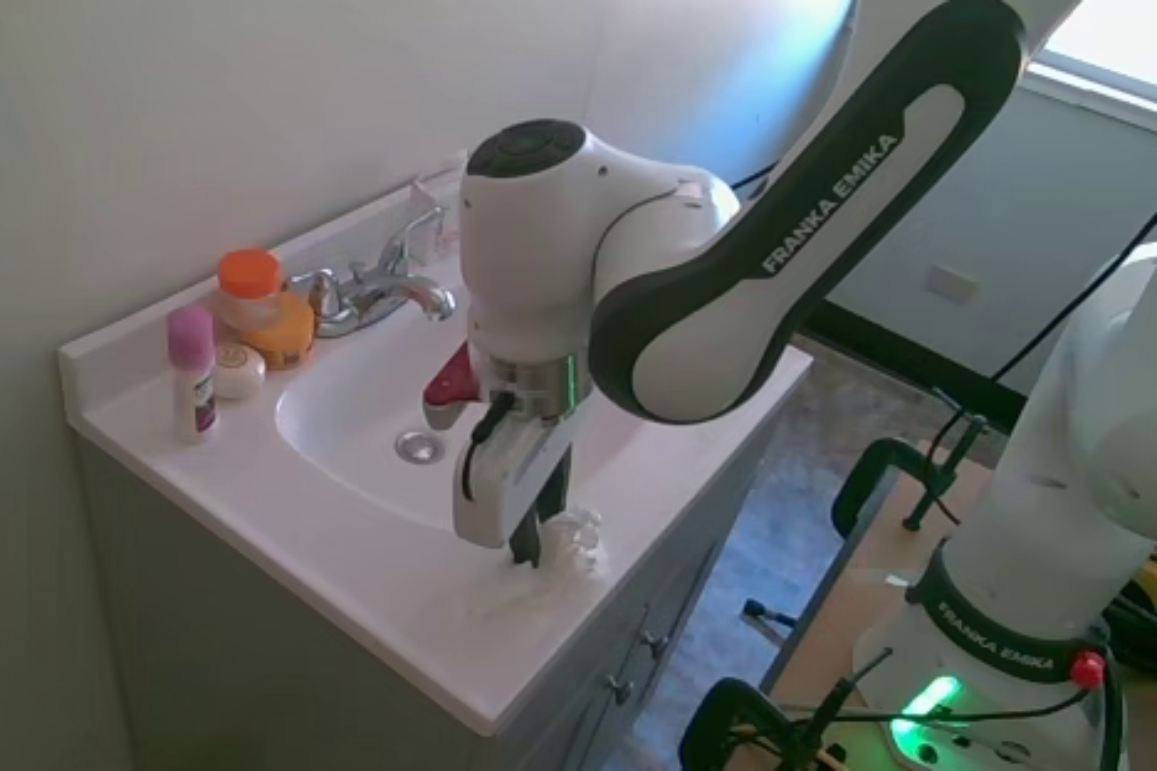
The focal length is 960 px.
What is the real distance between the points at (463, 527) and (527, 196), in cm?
23.2
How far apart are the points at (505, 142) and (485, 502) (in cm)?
22.8
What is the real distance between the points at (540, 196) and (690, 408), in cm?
14.6
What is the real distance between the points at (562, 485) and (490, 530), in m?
0.15
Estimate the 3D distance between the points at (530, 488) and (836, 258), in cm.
27.5
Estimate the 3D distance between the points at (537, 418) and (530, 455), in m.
0.03
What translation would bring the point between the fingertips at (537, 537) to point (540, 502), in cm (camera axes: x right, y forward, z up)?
0.3, 0.7, 2.8
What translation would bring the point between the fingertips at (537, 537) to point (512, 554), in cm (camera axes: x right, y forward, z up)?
-2.2, -2.1, -1.2
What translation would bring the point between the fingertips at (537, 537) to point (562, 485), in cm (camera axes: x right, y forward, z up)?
1.9, -1.6, 4.4
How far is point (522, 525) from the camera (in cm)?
72.8
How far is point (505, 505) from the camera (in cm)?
64.7
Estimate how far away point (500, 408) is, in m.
0.64
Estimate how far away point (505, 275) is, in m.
0.57
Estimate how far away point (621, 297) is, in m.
0.52
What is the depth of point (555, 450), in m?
0.71
